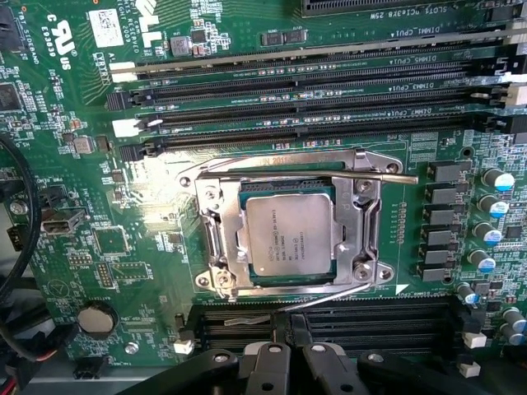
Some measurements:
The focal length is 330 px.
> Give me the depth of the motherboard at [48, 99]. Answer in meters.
0.143
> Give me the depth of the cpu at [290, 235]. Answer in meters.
0.153
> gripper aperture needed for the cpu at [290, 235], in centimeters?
4.0
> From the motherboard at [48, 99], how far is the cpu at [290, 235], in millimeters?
125
